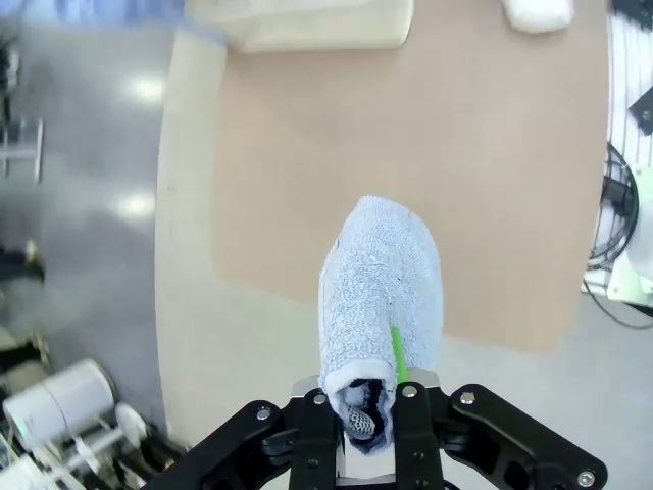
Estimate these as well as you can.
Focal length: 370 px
<question>What's the 3D distance the spot at pixel (159, 259) to the spot at pixel (619, 424)? Use metres.</question>
<answer>distance from the spot at pixel (159, 259) to the spot at pixel (619, 424) is roughly 2.12 m</answer>
<question>Camera-to-spot at pixel (142, 146) range? Use metres.</question>
<answer>From where the picture was taken, the spot at pixel (142, 146) is about 1.81 m away.</answer>
<question>Give me the range from the camera to the spot at pixel (392, 44). Use metres.</question>
<answer>The distance from the camera to the spot at pixel (392, 44) is 0.45 m.</answer>
<question>Pick the farther one: the spot at pixel (111, 182) or the spot at pixel (444, 19).</question>
<answer>Between the spot at pixel (111, 182) and the spot at pixel (444, 19), the greater distance from the camera belongs to the spot at pixel (111, 182).</answer>
